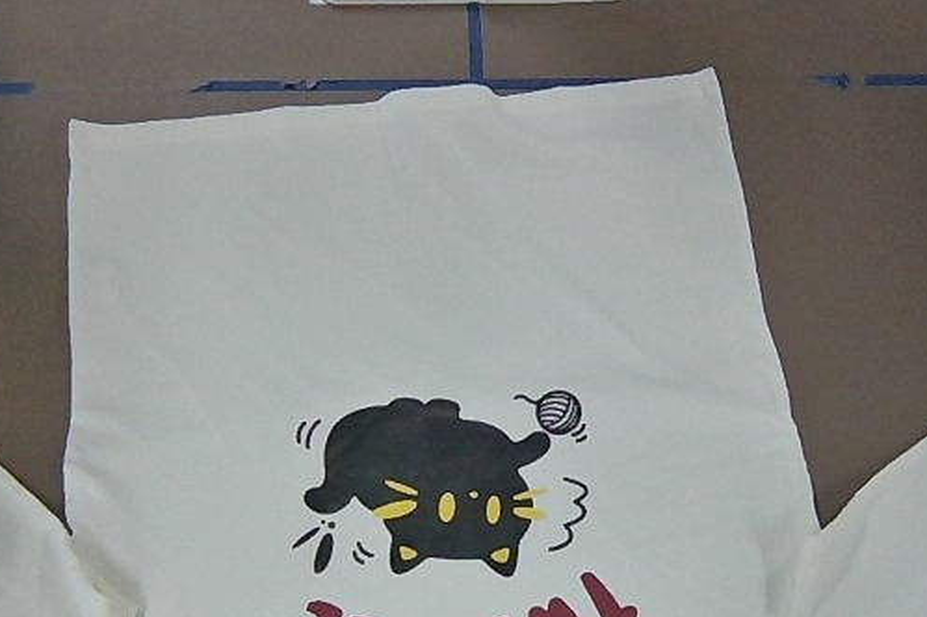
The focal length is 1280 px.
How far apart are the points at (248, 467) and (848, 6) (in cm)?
61.1
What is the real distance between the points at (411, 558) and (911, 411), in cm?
35.9
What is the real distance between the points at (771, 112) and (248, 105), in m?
0.405
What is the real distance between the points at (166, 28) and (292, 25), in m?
0.098
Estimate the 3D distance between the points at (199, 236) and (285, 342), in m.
0.112
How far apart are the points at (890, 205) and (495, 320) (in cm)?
31.6
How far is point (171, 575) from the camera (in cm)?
82.1
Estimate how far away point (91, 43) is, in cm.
100.2
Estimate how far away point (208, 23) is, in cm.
101.3
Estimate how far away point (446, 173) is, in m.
0.953
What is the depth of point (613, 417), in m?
0.881
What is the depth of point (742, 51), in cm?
102.3
